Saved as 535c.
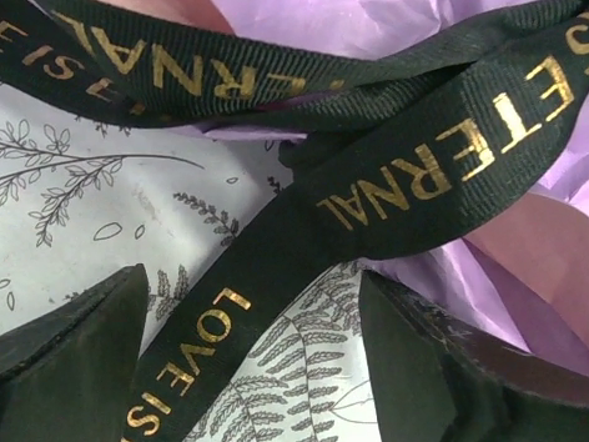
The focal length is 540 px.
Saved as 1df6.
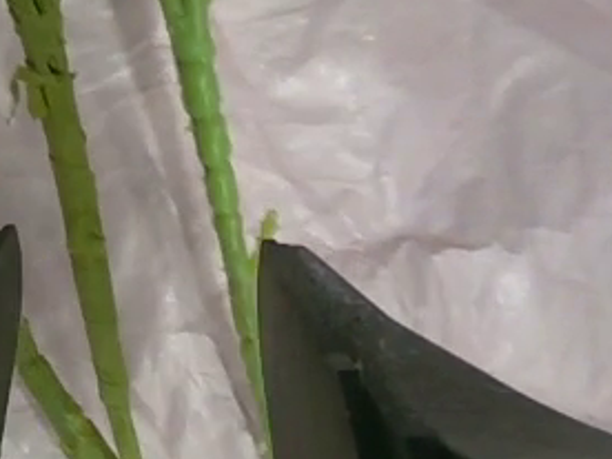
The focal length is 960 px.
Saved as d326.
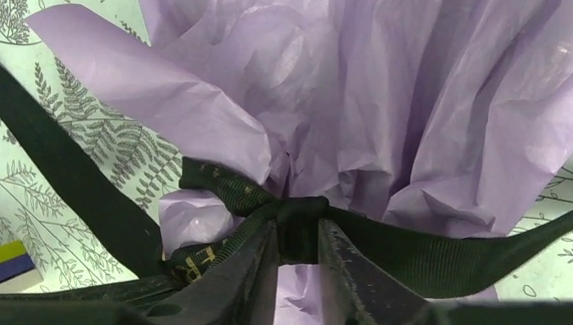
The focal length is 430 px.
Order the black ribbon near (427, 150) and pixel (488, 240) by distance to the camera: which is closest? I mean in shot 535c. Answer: The black ribbon near (427, 150).
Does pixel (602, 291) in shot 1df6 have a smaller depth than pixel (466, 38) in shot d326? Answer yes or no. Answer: No.
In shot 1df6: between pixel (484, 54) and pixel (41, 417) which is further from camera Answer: Pixel (484, 54).
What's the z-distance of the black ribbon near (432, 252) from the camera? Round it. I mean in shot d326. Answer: About 0.13 m.
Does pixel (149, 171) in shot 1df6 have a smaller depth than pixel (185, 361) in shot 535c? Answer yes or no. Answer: No.
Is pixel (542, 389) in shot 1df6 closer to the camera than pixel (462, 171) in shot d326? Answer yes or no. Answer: No.
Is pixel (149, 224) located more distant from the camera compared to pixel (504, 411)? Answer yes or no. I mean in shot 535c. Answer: Yes.
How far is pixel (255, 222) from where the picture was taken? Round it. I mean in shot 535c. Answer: About 0.15 m.
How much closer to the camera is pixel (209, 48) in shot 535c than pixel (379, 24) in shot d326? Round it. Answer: 0.05 m.
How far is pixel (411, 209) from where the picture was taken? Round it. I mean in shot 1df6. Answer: About 0.21 m.
